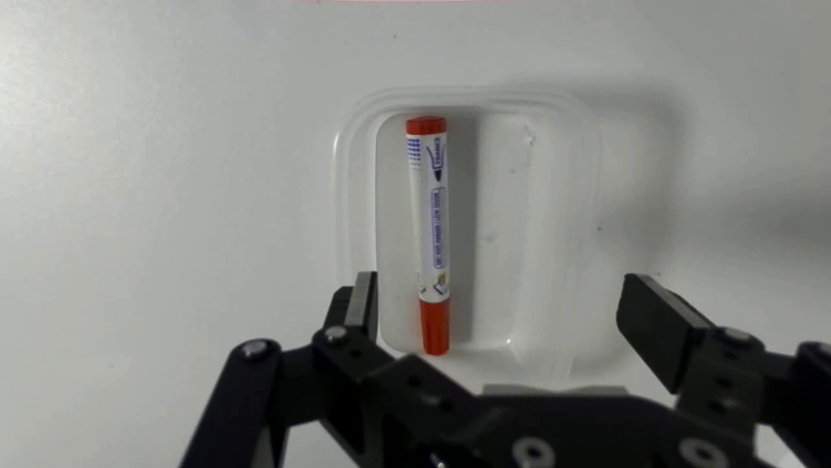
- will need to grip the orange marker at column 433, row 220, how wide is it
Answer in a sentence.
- The estimated width of the orange marker at column 433, row 220 is 2 centimeters.
